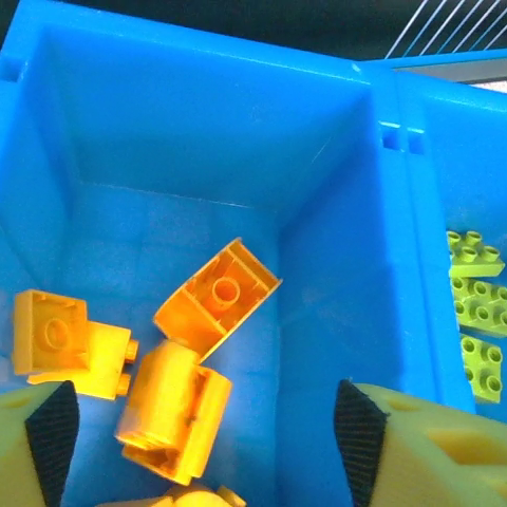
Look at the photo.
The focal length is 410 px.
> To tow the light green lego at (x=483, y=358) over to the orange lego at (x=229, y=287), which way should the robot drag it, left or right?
Left
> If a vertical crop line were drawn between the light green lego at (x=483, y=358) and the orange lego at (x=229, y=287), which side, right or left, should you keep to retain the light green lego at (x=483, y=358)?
Right
